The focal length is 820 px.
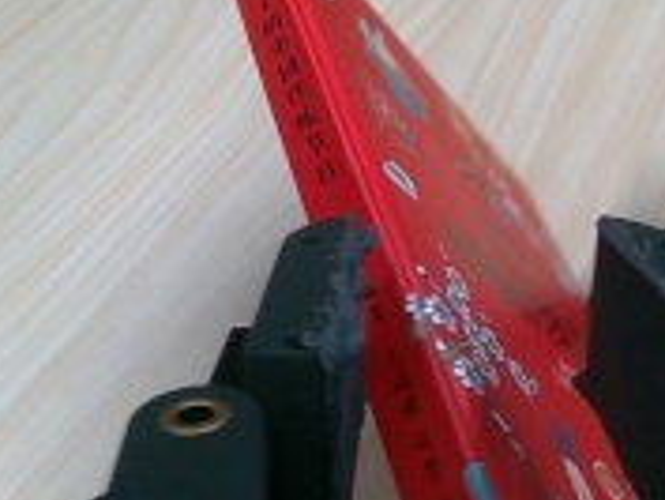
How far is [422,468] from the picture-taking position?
0.09m

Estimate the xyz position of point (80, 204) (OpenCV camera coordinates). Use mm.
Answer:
(-90, -16, 304)

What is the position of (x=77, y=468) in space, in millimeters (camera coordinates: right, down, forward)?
(-74, 64, 248)

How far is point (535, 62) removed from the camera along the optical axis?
35.9 centimetres

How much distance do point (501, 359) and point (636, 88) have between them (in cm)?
25.8

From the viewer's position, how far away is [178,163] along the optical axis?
317 mm

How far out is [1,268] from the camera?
0.942ft

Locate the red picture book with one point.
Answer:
[441,325]

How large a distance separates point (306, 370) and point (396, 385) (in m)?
0.03

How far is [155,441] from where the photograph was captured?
0.07 metres

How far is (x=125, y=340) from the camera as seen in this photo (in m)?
0.27

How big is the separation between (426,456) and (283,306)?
1.00 inches

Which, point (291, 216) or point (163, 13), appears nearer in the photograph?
point (291, 216)

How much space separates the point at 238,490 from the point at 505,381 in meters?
0.07

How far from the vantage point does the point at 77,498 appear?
24.2 cm

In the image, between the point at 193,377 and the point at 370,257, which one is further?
the point at 193,377

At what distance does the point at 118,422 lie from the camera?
256 millimetres

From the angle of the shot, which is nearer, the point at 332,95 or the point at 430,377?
the point at 430,377
